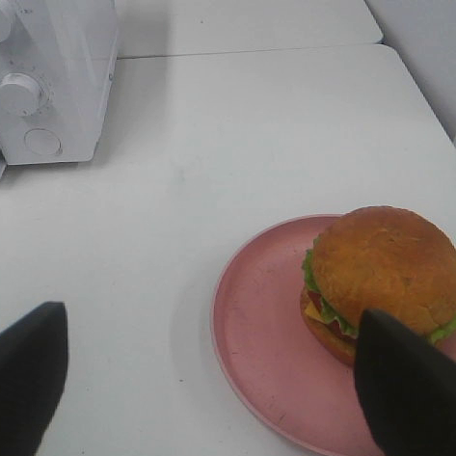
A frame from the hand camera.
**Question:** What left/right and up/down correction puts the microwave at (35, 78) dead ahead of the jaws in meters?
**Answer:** left: 0.16, up: 0.03

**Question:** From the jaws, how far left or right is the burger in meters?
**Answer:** right: 0.10

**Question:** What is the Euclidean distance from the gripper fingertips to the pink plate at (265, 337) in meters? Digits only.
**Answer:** 0.24

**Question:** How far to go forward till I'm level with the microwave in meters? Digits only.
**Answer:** 0.37

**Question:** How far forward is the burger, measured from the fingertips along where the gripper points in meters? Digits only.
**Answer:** 0.15

